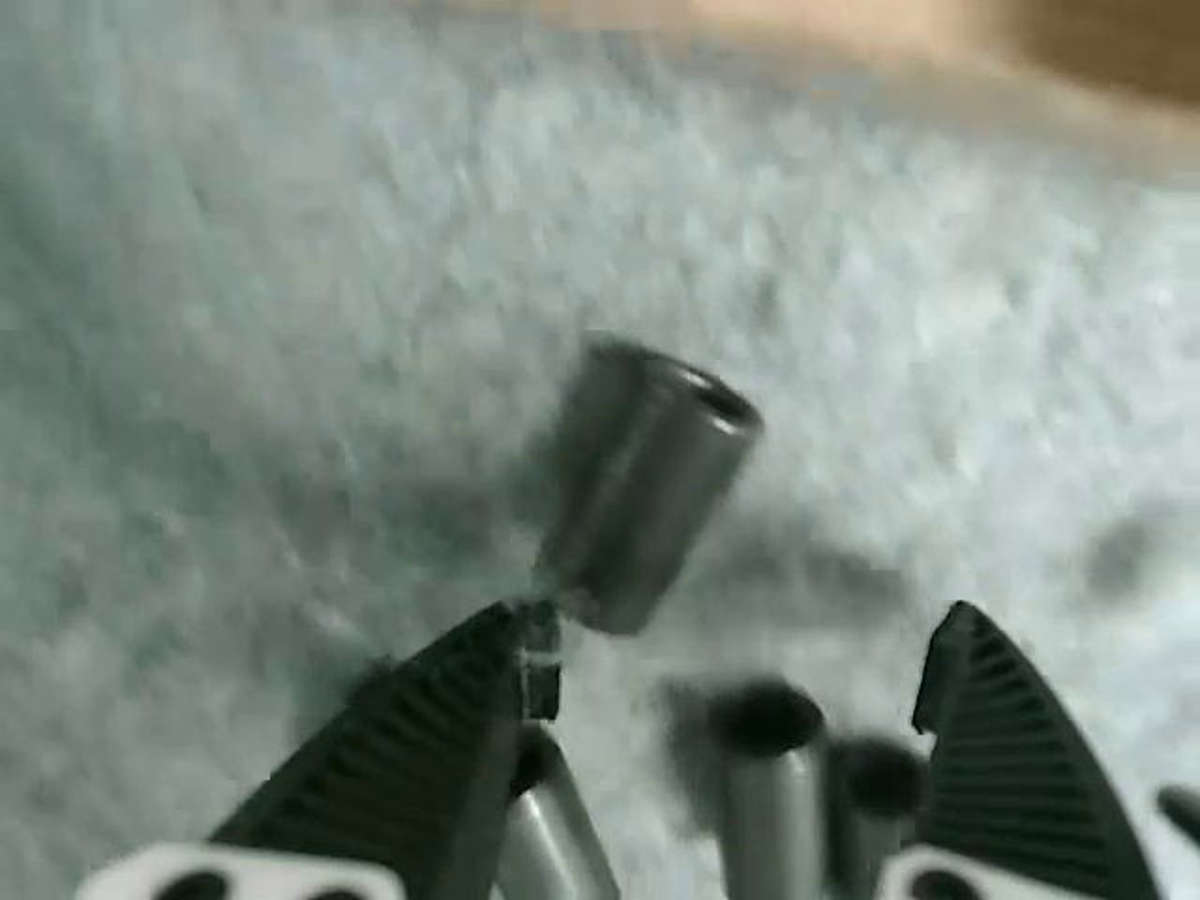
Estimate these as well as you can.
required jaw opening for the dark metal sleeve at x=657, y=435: 2.3 cm
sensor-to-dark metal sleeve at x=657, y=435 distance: 11.2 cm
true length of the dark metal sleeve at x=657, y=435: 3.7 cm
